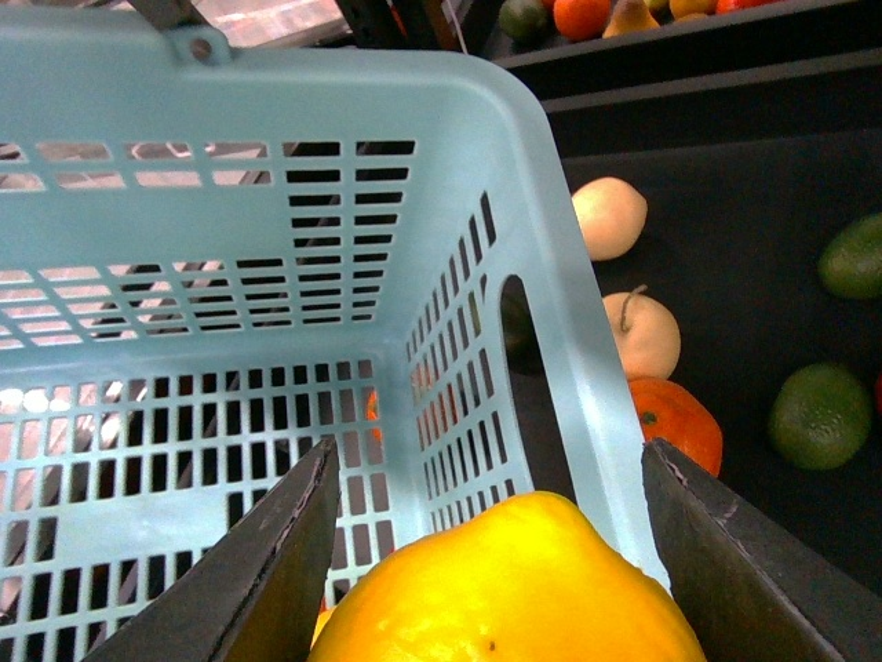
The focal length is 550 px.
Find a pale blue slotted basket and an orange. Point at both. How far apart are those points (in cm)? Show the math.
Pale blue slotted basket: pixel (258, 240), depth ≈ 26.0 cm
Orange: pixel (573, 24), depth ≈ 86.6 cm
Gap across the image ≈ 54.2 cm
Depth gap = 86.6 - 26.0 = 60.6 cm
Distance = √(gap across the image² + depth gap²) = √(54.2² + 60.6²) = 81.3 cm
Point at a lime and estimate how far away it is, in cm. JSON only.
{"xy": [822, 410], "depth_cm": 38.3}
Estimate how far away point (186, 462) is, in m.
0.334
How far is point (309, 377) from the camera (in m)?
0.348
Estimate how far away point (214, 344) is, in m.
0.336
